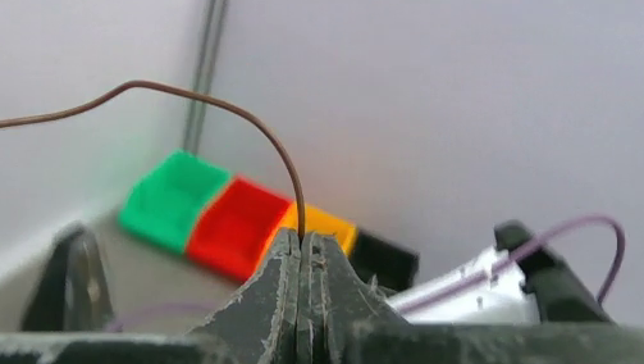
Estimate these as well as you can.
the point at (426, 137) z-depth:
37 inches
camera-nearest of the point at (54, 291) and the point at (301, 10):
the point at (54, 291)
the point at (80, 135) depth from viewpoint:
33 inches
